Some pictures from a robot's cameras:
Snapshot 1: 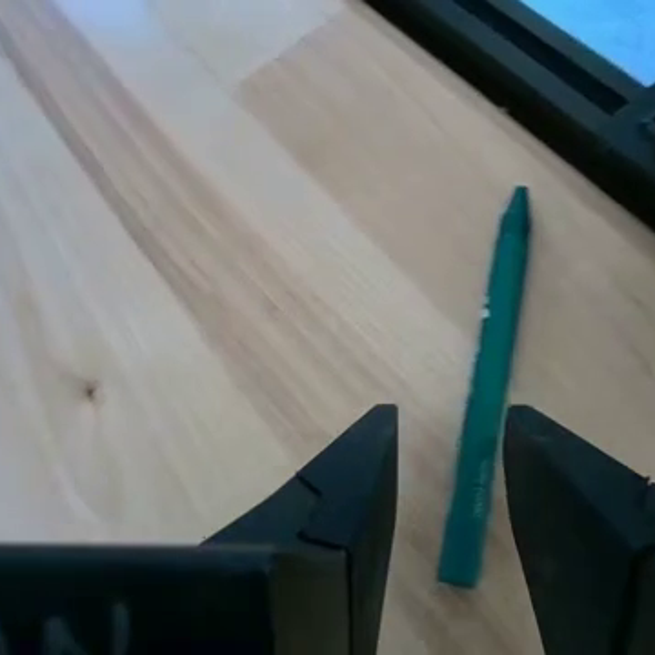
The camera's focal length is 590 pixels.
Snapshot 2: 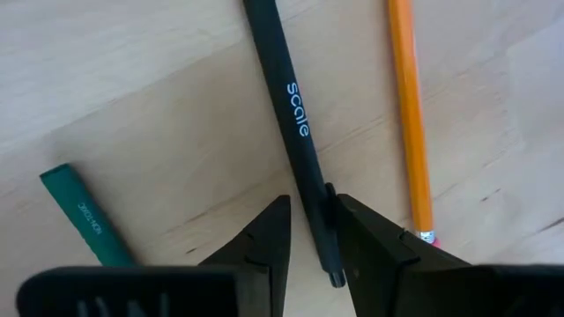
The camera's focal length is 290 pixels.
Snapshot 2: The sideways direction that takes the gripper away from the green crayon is right.
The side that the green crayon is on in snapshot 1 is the right.
